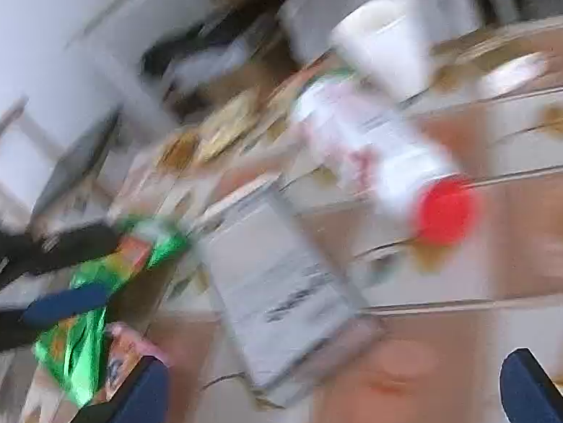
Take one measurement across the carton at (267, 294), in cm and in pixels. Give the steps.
Physical span ≈ 8.1 cm
Edges: (224, 327), (322, 253)
Apparent span = sqrt((322 - 224)^2 + (327 - 253)^2) = 123 px
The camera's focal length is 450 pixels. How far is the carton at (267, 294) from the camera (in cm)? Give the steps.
Distance from the camera = focal length * physical span / apparent span = 450 * 8.1 / 123 = 29.6 cm
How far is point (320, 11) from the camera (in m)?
1.249
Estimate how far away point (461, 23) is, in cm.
78.8
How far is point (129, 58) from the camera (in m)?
1.395
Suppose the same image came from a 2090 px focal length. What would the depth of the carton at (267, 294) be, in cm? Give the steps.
Distance from the camera = focal length * physical span / apparent span = 2090 * 8.1 / 123 = 137.6 cm
